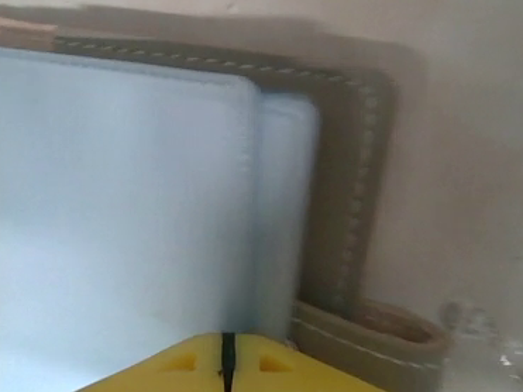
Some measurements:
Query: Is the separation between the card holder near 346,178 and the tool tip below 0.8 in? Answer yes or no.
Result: No
